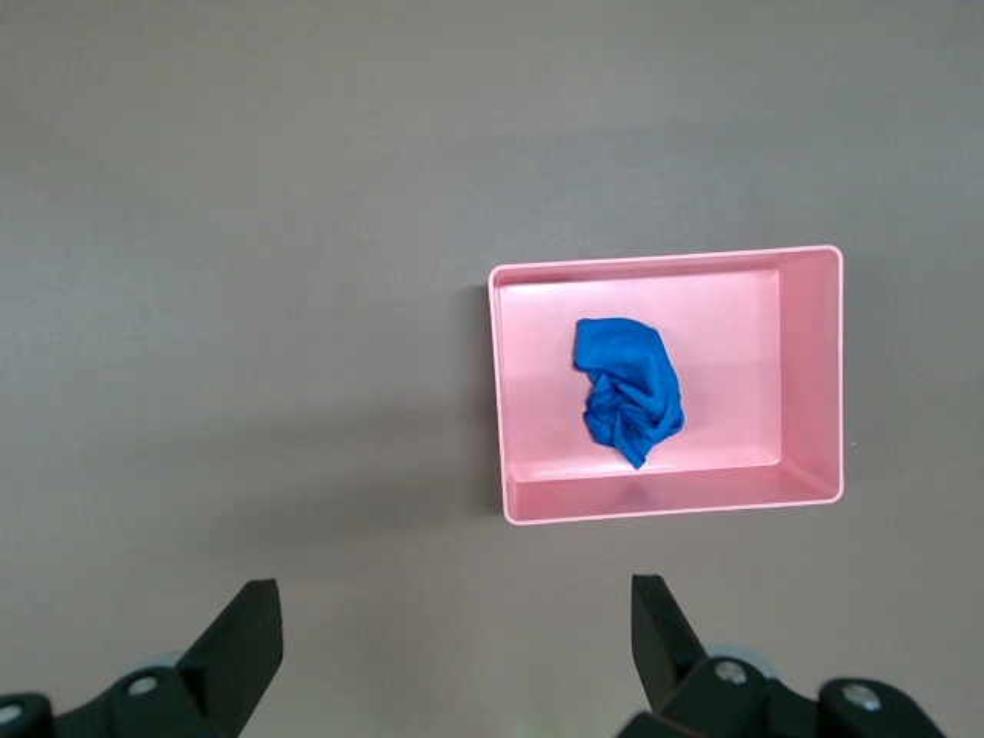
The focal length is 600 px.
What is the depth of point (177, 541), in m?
0.636
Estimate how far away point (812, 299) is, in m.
0.561
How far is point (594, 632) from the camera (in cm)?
64.9
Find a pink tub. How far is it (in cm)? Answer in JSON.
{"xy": [746, 322], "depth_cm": 61.4}
